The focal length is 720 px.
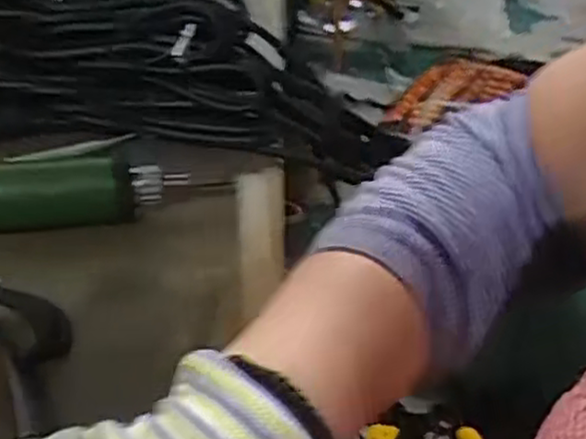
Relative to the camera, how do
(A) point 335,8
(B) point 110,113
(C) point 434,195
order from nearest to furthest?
(C) point 434,195, (B) point 110,113, (A) point 335,8

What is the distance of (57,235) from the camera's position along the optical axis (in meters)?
0.423

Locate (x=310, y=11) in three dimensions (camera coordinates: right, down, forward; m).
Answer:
(0.056, -0.754, 2.693)

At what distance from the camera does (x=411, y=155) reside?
0.365m

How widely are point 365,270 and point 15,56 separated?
1.137 ft

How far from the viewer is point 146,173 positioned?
43.7 cm

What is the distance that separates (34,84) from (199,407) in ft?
1.173

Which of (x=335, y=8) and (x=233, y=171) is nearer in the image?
(x=233, y=171)

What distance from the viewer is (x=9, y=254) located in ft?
1.322

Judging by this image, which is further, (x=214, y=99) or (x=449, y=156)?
(x=214, y=99)

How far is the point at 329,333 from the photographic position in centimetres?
27.0

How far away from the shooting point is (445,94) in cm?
132.1

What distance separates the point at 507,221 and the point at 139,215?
0.220m

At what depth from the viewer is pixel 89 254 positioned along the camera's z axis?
413 millimetres

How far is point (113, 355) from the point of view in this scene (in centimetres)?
36.4

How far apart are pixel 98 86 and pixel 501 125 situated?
0.952ft

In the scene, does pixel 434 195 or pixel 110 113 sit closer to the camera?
pixel 434 195

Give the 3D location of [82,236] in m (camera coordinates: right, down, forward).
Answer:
(-0.128, 0.010, 0.426)

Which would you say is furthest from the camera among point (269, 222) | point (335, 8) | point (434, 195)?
point (335, 8)

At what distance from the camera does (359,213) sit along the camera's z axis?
0.326 metres

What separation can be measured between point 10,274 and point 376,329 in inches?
8.53

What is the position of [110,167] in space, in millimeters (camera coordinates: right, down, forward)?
(-111, -32, 431)

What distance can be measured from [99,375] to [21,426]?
4.6cm
